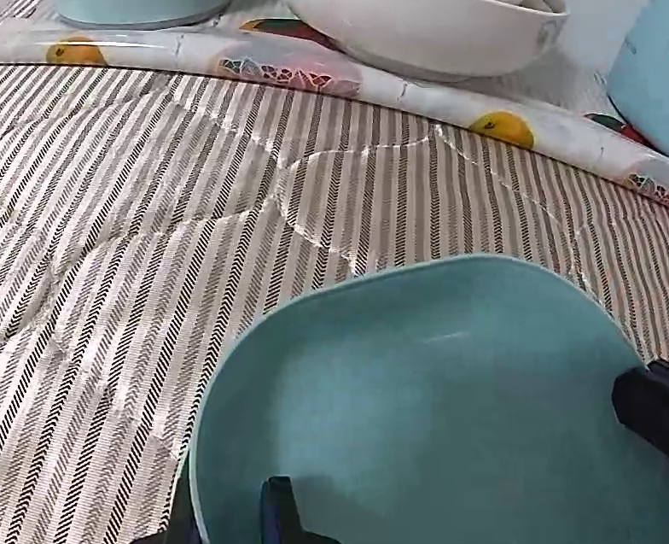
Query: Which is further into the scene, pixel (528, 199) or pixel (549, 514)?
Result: pixel (528, 199)
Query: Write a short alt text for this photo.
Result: Gripper at a teal dish on striped fabric
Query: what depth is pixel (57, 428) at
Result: 15.1 cm
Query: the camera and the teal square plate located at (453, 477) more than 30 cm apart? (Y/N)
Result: N
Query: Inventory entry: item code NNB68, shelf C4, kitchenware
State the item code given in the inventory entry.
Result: NNB68
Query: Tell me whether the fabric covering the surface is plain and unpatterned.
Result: No, the fabric has a striped pattern.
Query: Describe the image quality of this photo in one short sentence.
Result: The photo is evenly lit but slightly soft and grainy.
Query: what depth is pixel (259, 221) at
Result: 22.1 cm
